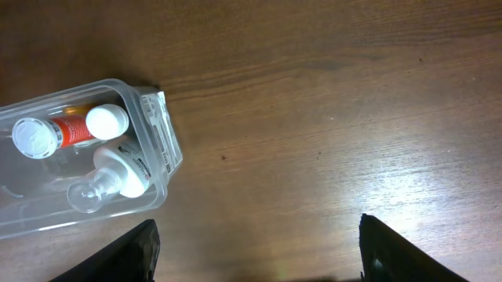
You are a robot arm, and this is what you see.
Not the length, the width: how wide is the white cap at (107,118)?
approximately 3.5 cm
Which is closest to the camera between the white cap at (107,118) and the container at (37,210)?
the white cap
